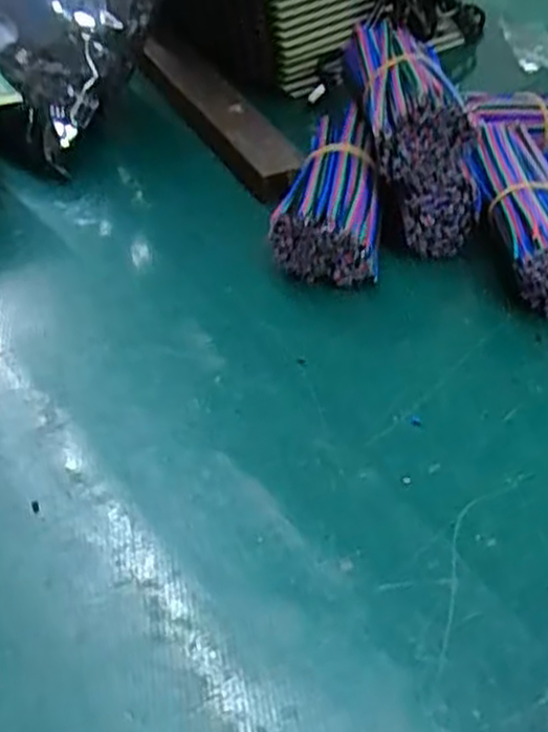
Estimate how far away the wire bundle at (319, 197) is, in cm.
38.2
